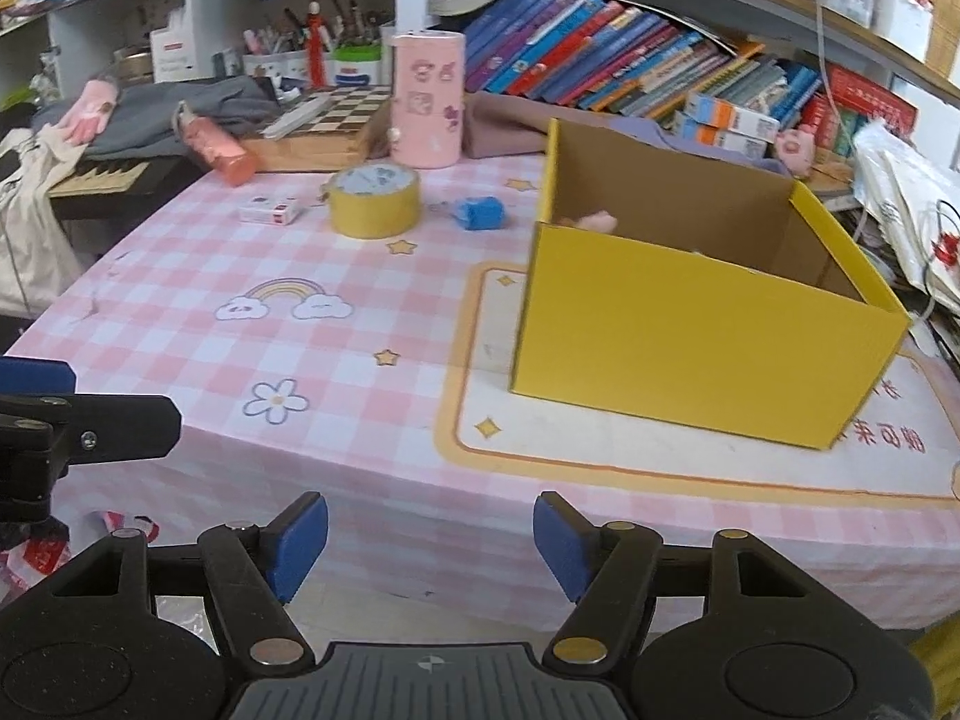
The yellow box at x=730, y=309 is the goal: which vertical direction on screen gets the pink cylinder there?
a. up b. down
b. down

Which side of the pink cylinder is the yellow box at x=730, y=309 on in the image, left or right?
a. right b. left
a. right

If the fingers spread to 40 millimeters, is the tape roll narrow enough for them?
a. Yes b. No
b. No

